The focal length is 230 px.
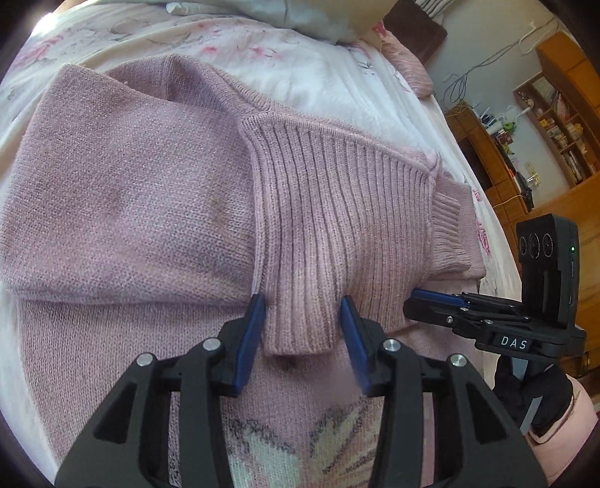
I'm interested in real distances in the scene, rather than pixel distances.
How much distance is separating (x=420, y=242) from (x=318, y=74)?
247mm

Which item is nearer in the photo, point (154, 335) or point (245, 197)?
point (154, 335)

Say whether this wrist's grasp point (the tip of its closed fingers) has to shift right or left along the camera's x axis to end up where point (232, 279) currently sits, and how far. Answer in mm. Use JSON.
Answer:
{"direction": "left", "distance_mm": 34}

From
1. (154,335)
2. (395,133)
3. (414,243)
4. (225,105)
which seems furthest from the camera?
(395,133)

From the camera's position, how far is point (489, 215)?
478 mm

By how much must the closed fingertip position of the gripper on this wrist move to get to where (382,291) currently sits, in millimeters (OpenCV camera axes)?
(55, -5, 15)

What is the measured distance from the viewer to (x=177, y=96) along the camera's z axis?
12.7cm

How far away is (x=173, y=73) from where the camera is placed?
11.9cm

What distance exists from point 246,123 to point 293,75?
153mm

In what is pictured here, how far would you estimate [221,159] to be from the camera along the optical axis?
0.412 ft

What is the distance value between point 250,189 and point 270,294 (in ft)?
0.206

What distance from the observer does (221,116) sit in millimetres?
132

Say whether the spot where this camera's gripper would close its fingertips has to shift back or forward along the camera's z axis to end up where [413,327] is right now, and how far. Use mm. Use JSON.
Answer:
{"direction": "forward", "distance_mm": 32}

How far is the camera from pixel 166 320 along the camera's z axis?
8.9 centimetres

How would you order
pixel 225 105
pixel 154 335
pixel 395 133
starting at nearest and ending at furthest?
pixel 154 335 → pixel 225 105 → pixel 395 133

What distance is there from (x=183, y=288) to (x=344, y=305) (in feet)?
0.264

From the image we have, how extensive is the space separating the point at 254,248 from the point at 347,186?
7.1 centimetres

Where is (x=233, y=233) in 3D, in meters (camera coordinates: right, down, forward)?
(-0.036, -0.007, 0.120)

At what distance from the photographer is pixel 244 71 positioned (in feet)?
0.602

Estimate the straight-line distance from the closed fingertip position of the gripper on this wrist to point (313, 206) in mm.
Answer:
59

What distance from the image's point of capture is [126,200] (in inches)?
3.61

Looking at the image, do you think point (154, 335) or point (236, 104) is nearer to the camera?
point (154, 335)

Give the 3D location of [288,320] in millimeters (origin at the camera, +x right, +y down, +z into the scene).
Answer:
(-6, 37, 112)

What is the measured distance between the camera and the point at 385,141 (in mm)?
176

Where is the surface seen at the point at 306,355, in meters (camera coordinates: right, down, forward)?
(0.003, 0.059, 0.115)

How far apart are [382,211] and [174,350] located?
0.491 ft

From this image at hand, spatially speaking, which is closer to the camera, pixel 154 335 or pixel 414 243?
pixel 154 335
